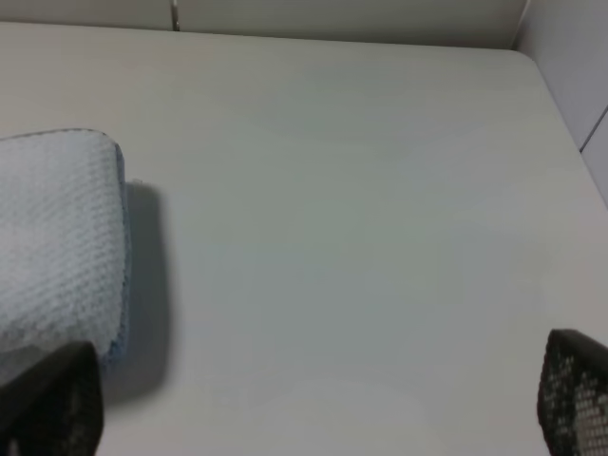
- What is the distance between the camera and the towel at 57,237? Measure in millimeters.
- 384 millimeters
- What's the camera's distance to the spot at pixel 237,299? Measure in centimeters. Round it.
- 44 centimeters
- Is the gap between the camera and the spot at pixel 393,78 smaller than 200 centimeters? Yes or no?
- Yes
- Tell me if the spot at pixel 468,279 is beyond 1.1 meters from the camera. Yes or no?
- No
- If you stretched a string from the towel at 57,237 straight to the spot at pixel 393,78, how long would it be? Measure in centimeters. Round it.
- 41 centimeters
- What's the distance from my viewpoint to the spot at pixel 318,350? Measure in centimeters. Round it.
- 41 centimeters
